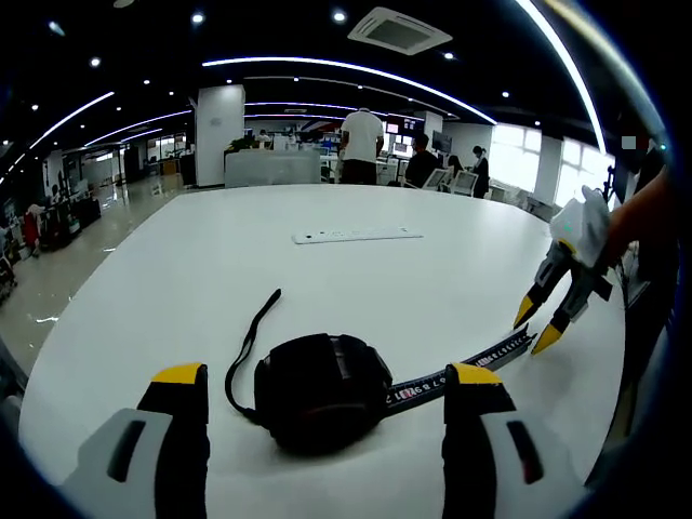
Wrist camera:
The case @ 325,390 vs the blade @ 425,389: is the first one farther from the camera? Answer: No.
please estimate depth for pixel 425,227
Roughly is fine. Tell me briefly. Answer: Roughly 58cm.
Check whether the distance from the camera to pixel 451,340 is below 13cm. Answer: No.
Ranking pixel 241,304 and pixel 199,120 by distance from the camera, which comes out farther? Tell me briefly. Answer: Pixel 199,120 lies farther out.
